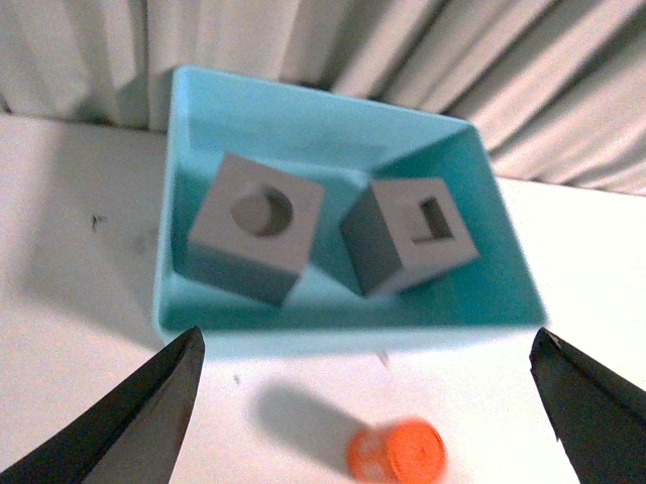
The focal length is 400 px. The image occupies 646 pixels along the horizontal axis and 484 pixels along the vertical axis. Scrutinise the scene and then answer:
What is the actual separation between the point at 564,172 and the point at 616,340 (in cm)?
24.3

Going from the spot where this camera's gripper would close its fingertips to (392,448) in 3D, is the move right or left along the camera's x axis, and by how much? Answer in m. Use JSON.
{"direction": "right", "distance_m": 0.039}

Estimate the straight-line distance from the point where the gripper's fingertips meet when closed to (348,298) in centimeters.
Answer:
30.7

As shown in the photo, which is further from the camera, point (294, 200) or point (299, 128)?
point (299, 128)

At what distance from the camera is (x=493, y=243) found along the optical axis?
40.9 cm

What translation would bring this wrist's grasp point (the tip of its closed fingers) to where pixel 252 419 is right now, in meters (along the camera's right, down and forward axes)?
(-0.066, 0.120, 0.227)

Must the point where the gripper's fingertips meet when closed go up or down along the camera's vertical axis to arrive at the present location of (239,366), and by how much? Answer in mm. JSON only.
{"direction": "down", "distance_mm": 80}

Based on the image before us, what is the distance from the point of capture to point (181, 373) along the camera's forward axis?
8.6 centimetres

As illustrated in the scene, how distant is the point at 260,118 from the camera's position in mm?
401

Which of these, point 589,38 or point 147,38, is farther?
point 589,38

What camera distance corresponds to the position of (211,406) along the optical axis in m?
0.323

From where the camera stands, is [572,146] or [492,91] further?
[572,146]

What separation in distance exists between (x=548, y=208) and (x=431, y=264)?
34.4 cm

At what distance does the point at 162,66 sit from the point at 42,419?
28.9 centimetres

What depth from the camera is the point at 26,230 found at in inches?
13.21

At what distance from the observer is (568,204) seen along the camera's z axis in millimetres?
620

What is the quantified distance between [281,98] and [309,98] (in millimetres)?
27

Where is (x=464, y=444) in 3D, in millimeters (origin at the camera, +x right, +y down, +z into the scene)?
(135, 187, 381)

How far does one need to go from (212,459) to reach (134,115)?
1.074 ft

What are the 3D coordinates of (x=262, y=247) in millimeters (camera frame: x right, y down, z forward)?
(-45, 0, 303)

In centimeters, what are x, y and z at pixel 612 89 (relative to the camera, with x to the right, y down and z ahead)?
(30.7, -16.8, 42.3)

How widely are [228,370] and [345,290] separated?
138mm

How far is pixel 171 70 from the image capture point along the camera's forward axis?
34.2cm

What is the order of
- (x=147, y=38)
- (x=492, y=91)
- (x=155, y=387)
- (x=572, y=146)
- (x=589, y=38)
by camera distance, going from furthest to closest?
(x=572, y=146) → (x=492, y=91) → (x=589, y=38) → (x=147, y=38) → (x=155, y=387)

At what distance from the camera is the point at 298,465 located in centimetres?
32.5

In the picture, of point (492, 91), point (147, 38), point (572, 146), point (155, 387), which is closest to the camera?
point (155, 387)

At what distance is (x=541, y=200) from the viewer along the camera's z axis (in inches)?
23.64
